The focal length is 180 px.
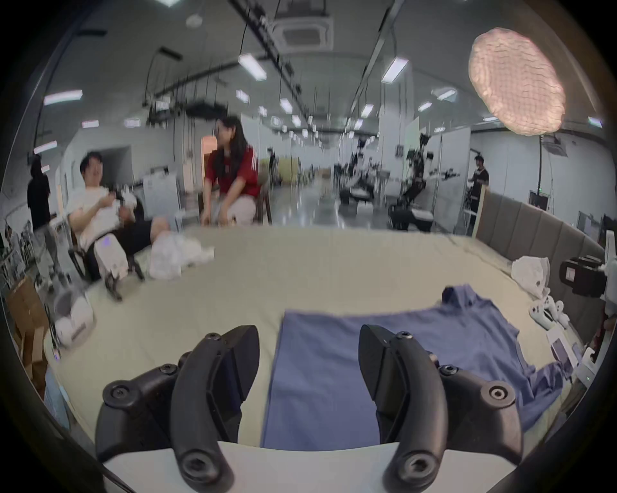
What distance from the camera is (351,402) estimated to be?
221 millimetres

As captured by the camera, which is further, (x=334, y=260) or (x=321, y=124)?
(x=321, y=124)

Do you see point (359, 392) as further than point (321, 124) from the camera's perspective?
No

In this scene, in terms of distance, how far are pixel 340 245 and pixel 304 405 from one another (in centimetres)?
65.5

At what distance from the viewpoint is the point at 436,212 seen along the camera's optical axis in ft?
9.370

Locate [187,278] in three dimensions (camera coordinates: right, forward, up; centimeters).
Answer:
(-40.7, 51.5, -10.5)

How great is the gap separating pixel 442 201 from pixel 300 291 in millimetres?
3390

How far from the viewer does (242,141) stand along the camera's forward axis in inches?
42.67

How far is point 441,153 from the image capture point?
8.216ft

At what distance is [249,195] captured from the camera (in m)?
1.253

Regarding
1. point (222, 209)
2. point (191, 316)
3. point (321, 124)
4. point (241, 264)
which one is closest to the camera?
point (191, 316)

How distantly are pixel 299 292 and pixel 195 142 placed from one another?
315.51 inches

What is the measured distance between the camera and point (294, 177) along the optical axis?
6.670 metres

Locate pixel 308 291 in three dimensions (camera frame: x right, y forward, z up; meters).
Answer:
(0.000, 0.495, -0.125)

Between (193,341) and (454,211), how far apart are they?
3299mm

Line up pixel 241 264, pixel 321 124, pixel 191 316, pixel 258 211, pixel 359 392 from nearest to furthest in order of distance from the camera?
pixel 359 392 < pixel 191 316 < pixel 241 264 < pixel 258 211 < pixel 321 124

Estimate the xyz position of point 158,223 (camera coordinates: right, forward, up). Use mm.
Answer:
(-926, 866, 144)

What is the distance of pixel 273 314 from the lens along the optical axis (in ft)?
1.352

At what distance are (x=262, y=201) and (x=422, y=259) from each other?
43.60 inches

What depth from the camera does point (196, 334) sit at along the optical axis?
32.5 cm

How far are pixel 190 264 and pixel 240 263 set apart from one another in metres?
0.213

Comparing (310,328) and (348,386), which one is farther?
(310,328)

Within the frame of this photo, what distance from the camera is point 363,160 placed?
358.8cm
